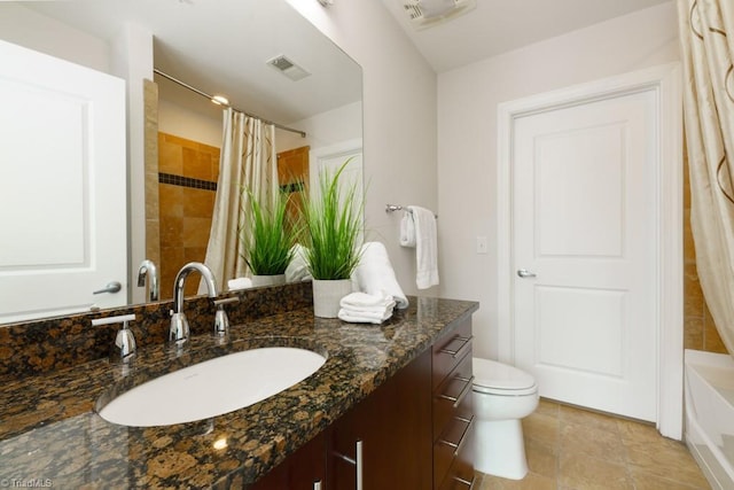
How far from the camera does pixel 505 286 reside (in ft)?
7.07

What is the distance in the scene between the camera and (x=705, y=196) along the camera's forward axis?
1.28 m

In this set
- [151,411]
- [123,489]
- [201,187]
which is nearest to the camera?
[123,489]

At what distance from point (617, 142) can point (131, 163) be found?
7.80 ft

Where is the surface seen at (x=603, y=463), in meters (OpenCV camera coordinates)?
(1.14, 1.05, 1.53)

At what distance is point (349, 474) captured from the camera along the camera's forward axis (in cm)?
58

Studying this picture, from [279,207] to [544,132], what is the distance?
6.08ft

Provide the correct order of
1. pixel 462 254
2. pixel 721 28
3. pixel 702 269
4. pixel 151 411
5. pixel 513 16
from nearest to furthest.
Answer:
pixel 151 411 < pixel 721 28 < pixel 702 269 < pixel 513 16 < pixel 462 254

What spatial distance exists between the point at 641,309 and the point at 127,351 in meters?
2.40

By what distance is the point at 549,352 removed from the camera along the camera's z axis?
2090 millimetres

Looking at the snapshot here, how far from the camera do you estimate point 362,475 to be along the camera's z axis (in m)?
0.62

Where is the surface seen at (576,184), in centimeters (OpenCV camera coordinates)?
(132, -38, 200)

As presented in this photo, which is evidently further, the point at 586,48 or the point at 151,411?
the point at 586,48

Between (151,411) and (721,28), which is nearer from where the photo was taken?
(151,411)

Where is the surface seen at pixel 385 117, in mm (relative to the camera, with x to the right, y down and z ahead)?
(104, -703, 1756)

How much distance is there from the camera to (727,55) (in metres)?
1.13

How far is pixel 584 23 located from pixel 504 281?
162cm

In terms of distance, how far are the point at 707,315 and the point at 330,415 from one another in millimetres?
2095

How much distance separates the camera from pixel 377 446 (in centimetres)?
67

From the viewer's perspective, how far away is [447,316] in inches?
43.9

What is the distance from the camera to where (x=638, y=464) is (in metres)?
1.52

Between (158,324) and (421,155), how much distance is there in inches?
71.2
